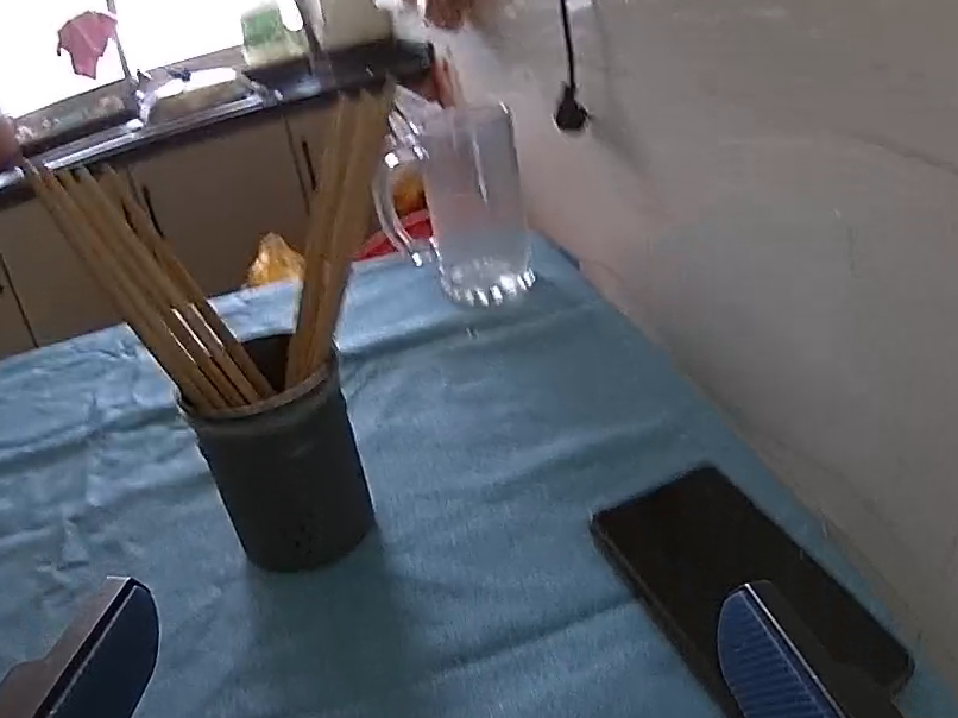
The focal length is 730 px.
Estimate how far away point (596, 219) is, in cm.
84.6
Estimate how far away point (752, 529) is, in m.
0.314
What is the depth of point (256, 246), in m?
1.595
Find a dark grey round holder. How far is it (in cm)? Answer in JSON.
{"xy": [282, 461], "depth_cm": 32.6}
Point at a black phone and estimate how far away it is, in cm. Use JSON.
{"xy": [685, 542], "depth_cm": 32.0}
